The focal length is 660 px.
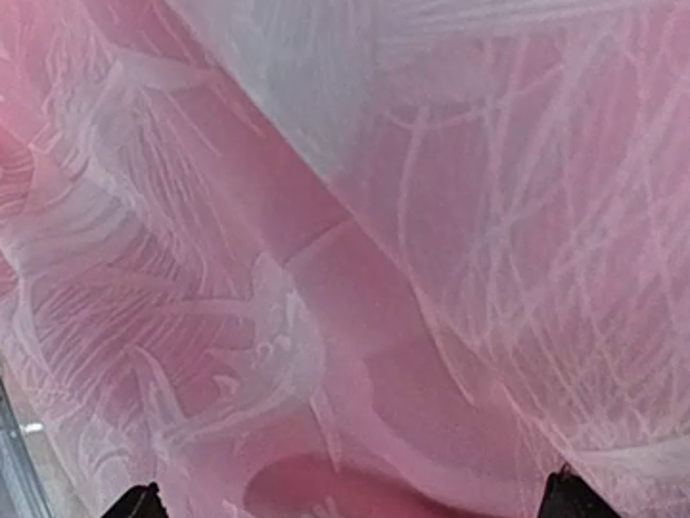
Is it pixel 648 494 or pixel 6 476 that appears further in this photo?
pixel 6 476

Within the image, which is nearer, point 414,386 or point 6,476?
point 414,386

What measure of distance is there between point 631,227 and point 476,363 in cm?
3.7

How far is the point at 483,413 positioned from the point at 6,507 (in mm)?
628

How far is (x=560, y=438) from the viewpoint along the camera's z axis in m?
0.10

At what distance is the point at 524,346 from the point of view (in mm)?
104

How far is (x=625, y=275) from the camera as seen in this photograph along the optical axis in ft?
0.29

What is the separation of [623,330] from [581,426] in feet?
0.06

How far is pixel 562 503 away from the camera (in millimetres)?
89

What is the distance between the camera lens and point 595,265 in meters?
0.09

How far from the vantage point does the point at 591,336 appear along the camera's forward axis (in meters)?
0.10

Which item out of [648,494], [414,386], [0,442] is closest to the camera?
[648,494]

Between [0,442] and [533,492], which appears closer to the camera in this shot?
[533,492]

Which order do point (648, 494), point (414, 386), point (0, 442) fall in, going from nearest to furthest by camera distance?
point (648, 494)
point (414, 386)
point (0, 442)

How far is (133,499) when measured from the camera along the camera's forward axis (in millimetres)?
90

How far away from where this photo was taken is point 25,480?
46.9 cm

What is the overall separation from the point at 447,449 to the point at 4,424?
1.657 feet

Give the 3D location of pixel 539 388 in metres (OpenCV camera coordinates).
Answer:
(0.032, 0.022, 0.103)

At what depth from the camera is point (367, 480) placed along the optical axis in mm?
132

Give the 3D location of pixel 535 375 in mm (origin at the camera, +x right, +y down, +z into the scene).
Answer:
(31, 19, 103)

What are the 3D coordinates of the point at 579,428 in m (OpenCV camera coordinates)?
(0.037, 0.028, 0.099)
